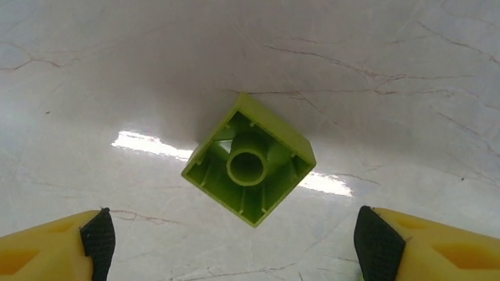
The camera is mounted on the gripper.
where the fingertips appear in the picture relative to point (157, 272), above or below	above
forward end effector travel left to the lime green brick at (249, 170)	2.3 centimeters
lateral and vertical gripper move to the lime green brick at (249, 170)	0.6 centimeters right and 0.2 centimeters up
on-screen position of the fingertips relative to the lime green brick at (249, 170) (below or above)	below
